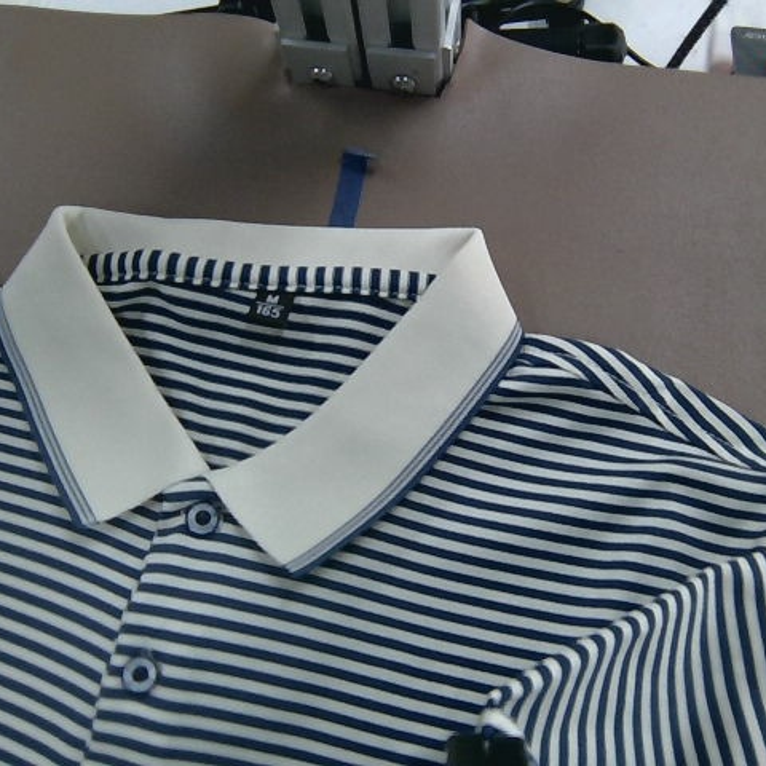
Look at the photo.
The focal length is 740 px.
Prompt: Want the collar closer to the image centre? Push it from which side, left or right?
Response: left

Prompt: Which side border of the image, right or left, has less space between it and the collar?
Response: left

